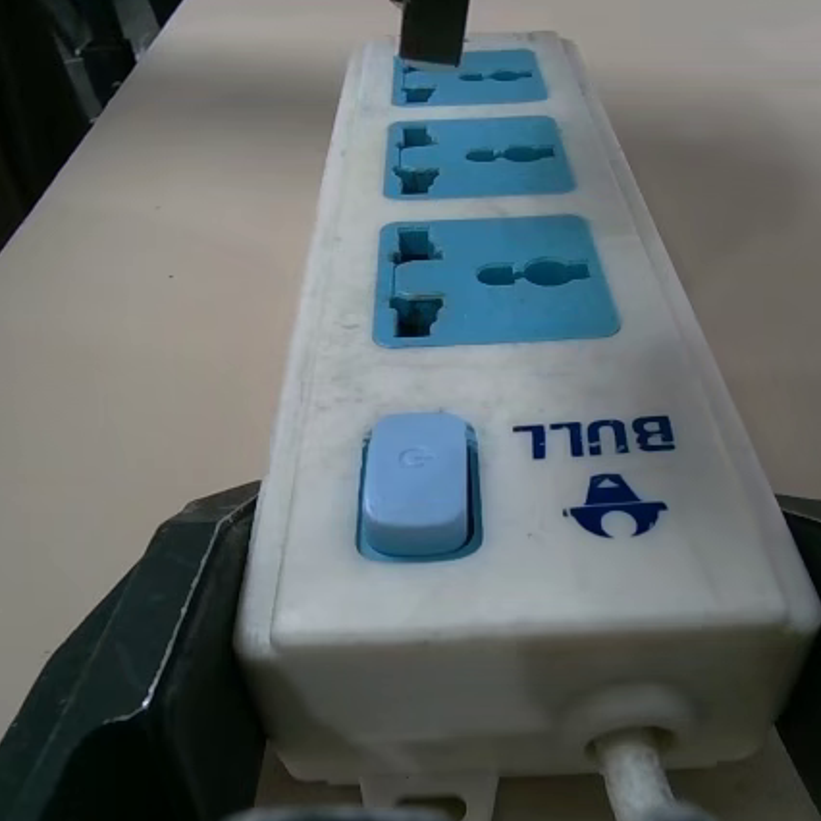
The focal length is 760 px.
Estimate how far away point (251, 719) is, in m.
0.072
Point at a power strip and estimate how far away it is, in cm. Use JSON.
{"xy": [525, 554], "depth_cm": 7.2}
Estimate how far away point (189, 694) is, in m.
0.061
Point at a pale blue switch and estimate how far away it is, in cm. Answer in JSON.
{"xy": [413, 490], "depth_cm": 7.3}
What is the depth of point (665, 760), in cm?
7.8
